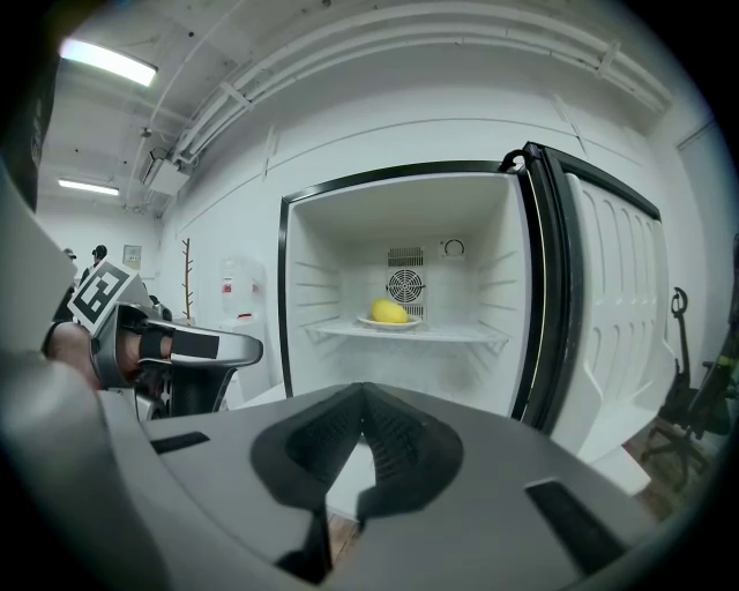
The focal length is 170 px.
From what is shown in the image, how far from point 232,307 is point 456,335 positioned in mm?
1377

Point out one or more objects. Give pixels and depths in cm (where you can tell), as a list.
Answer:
- fridge door (606,311)
- open fridge (397,289): 43.5 cm
- white plate (390,326): 28.6 cm

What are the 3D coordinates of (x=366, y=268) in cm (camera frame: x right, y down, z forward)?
(0.6, -7.6, 46.4)

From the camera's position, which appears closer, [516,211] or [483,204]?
[516,211]

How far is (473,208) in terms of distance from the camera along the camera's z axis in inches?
10.27

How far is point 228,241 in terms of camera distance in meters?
1.38

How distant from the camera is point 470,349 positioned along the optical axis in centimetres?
38.2

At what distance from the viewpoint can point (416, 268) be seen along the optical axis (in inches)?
16.51

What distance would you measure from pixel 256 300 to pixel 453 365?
1.35 m

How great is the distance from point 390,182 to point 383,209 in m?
0.08

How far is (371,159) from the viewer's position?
91.6 cm

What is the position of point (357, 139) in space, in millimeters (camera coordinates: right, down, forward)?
(-46, -1066, 943)

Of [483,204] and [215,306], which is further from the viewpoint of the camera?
[215,306]

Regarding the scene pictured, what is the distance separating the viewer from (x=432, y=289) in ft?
1.35

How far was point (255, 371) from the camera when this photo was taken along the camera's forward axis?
1160 millimetres

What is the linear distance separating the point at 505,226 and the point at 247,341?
0.36 m

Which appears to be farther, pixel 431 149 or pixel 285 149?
pixel 285 149

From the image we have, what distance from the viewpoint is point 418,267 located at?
419mm
